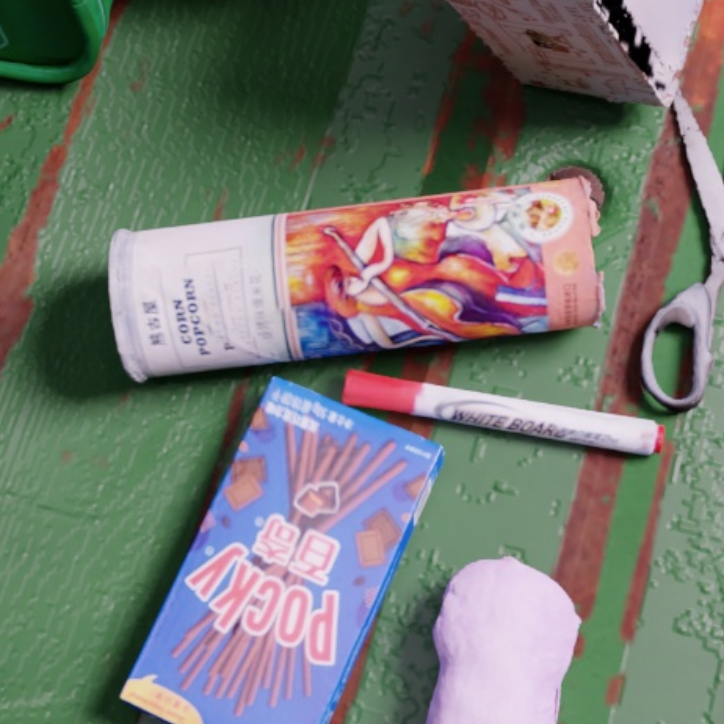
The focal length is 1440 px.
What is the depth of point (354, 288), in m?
0.617
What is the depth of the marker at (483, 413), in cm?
65.1
